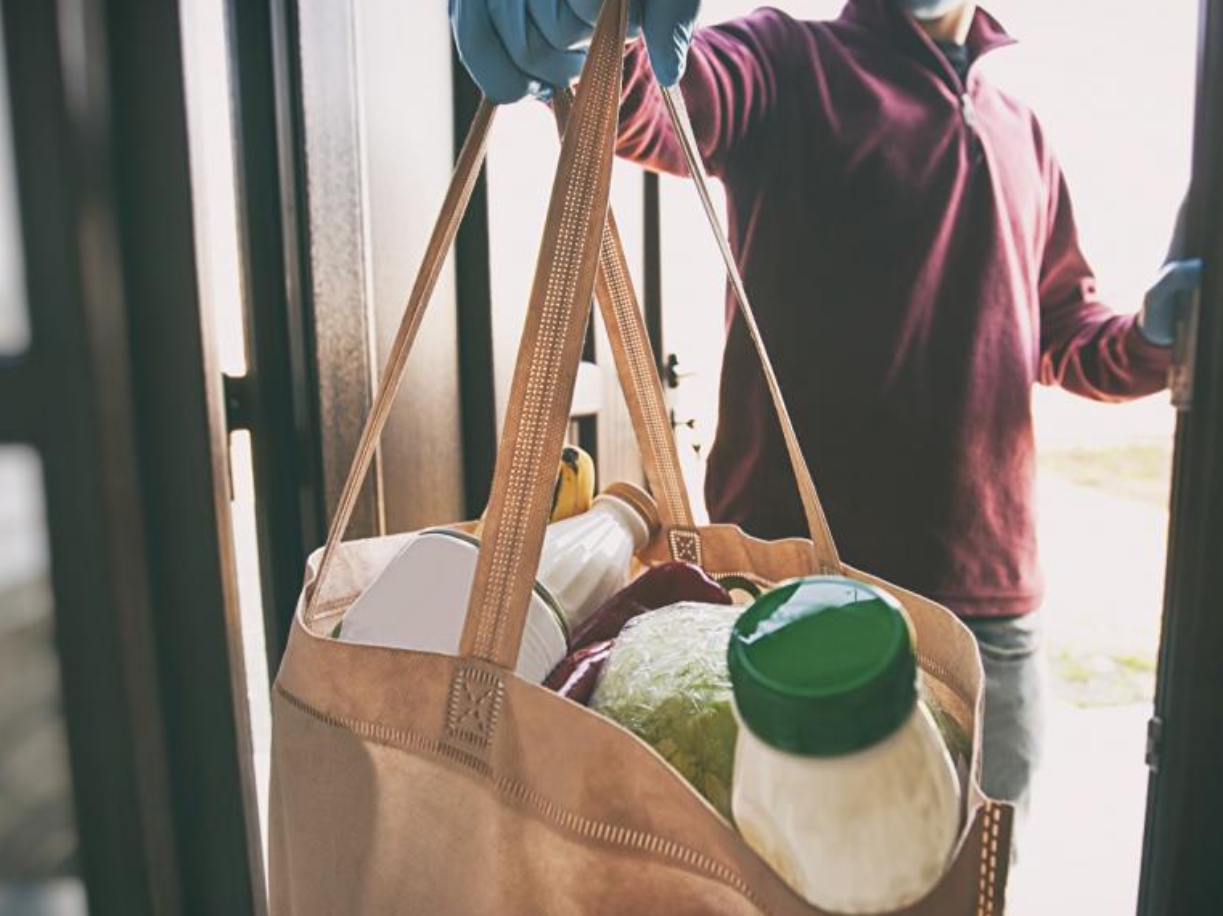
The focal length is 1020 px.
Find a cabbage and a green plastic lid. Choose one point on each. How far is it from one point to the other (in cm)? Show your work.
Cabbage: at (678, 691), depth: about 49.4 cm
Green plastic lid: at (823, 666), depth: about 38.9 cm
Offset in the image plane: about 6.2 cm
Depth offset = 49.4 - 38.9 = 10.5 cm
Total distance = sqrt(offset in the image plane^2 + depth offset^2) = sqrt(6.2^2 + 10.5^2) = 12.2 cm
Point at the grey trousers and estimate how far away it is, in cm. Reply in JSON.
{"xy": [1011, 703], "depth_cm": 115.8}
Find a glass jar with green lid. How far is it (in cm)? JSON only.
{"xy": [838, 748], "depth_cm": 38.3}
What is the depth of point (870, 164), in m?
1.096
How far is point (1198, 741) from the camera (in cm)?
61.2
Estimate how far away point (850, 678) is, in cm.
38.3
